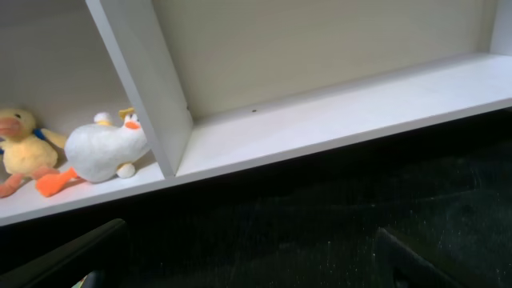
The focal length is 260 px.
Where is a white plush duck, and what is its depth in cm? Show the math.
Position in the image: (106, 146)
Edge pixels: (82, 125), (96, 181)
Size in the image = √((96 - 82)² + (181 - 125)²) = 58 px
Real size ≈ 7.4 cm
Distance = focal length · real size / size in the image = 260 · 7.4 / 58 = 33.2 cm
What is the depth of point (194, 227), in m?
0.36
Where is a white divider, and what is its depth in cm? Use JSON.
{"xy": [125, 17], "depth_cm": 27.8}
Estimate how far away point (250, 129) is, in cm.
39.3
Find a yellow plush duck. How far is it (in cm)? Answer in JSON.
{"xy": [29, 153], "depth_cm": 39.3}
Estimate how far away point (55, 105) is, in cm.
42.8
